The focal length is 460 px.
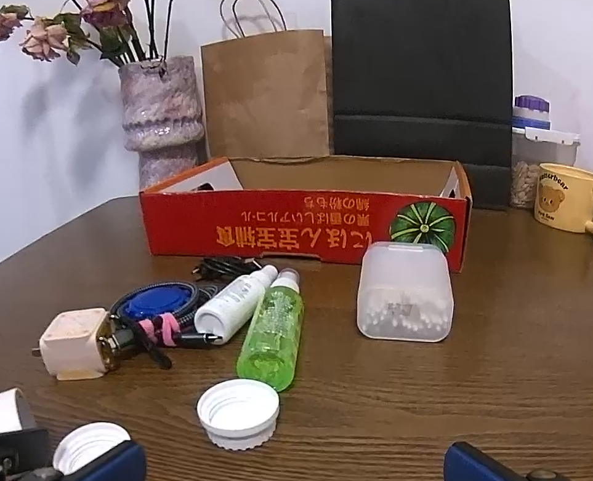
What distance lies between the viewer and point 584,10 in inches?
23.39

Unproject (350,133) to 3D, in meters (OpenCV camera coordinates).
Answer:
(0.076, -0.155, 0.640)

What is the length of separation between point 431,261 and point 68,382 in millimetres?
265

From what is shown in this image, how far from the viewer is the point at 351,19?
0.594 metres

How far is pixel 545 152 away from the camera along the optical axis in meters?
0.592

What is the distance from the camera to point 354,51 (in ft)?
1.992

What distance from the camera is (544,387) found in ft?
0.782

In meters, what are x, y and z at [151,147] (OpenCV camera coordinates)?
(-0.223, -0.153, 0.687)

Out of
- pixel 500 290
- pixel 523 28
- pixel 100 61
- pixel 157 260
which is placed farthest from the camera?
pixel 100 61

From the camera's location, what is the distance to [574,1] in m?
0.593

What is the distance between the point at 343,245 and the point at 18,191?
84.8 centimetres

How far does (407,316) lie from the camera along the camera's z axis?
11.42 inches

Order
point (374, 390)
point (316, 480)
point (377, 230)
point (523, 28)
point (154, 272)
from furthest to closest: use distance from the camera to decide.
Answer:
point (523, 28) > point (154, 272) > point (377, 230) > point (374, 390) > point (316, 480)

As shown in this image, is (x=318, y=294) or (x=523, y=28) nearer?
(x=318, y=294)

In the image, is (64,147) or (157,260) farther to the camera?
(64,147)

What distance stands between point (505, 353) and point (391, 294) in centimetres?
8.7

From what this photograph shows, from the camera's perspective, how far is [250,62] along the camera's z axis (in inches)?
27.19

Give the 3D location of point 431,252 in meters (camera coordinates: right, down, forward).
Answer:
(0.100, 0.007, 0.332)

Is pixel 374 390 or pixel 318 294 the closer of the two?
pixel 374 390

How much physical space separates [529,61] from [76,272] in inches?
28.78

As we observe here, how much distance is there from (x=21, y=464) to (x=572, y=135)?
0.717 metres

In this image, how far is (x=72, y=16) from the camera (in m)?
0.641

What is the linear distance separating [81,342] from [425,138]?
1.711 ft
